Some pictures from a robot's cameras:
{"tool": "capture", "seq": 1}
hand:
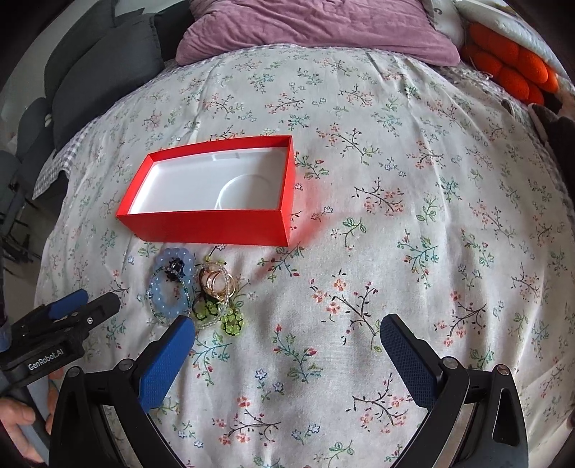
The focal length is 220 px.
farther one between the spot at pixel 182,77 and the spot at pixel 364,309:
the spot at pixel 182,77
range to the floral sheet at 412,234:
0.189 meters
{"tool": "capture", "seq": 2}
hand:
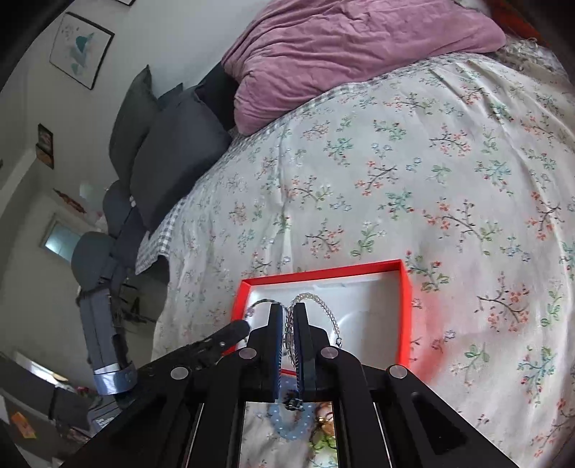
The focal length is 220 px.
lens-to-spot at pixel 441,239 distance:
0.178 meters
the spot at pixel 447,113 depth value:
0.193 meters
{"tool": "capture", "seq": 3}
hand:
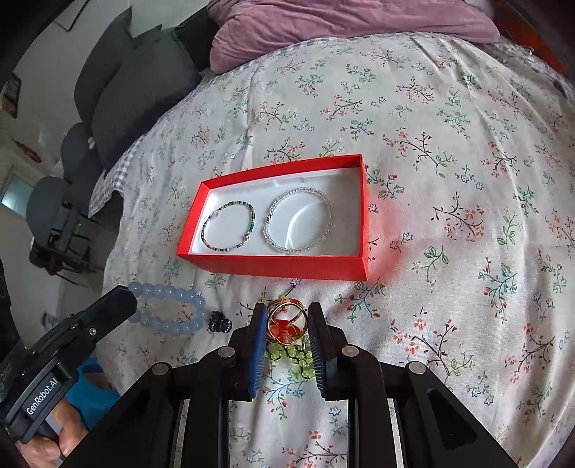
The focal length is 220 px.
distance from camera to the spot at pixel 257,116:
0.298 meters
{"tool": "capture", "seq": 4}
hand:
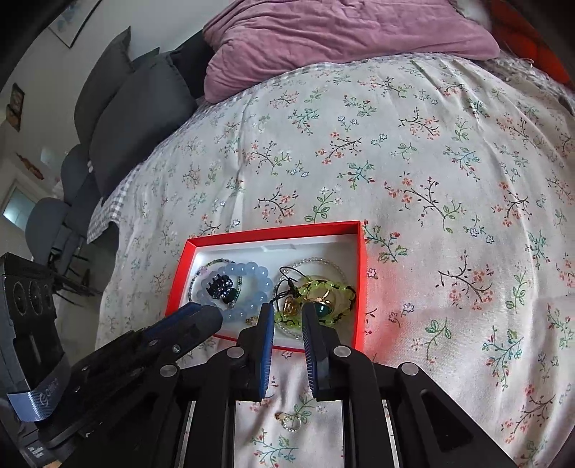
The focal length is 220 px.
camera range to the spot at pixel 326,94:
0.268 meters
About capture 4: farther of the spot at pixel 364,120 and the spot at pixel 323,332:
the spot at pixel 364,120
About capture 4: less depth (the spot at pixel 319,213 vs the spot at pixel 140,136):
the spot at pixel 319,213
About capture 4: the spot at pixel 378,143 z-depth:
0.228 meters
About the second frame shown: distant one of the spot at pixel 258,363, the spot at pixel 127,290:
the spot at pixel 127,290
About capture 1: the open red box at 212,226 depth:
0.183 meters
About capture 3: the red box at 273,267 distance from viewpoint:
0.182 meters
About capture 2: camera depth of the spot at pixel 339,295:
0.192 meters
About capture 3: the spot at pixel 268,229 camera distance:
0.199 meters
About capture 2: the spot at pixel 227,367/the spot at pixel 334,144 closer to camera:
the spot at pixel 227,367
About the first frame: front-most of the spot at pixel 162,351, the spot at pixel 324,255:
the spot at pixel 162,351
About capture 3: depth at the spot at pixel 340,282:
0.192 meters
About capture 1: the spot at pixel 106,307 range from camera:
0.131 meters
